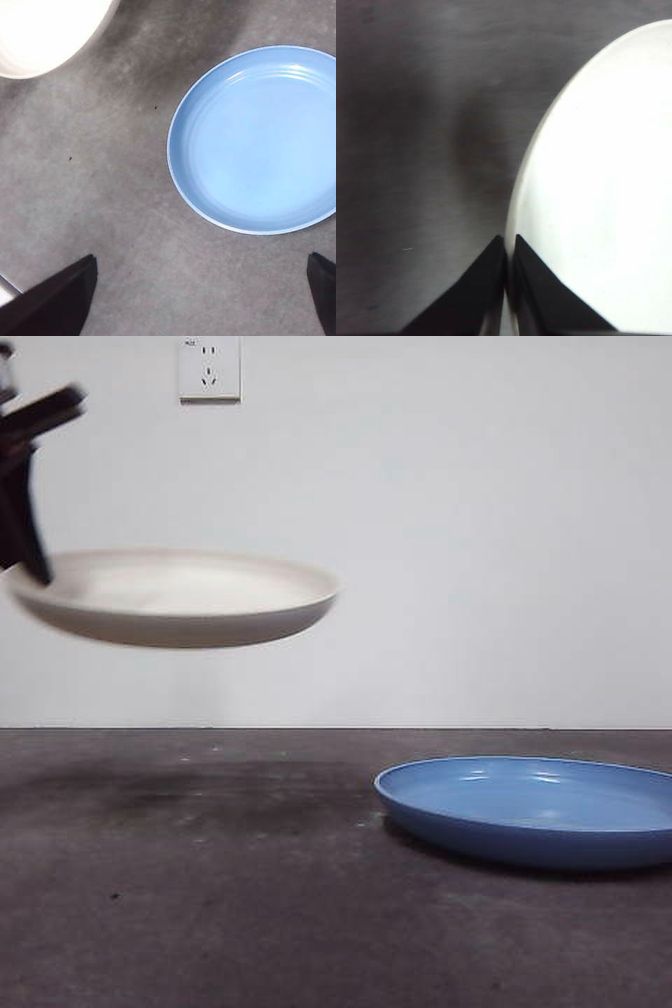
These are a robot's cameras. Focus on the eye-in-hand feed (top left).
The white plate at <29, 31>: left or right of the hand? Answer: The white plate at <29, 31>? left.
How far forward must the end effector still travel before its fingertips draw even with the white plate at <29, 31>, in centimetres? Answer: 28.2 cm ahead.
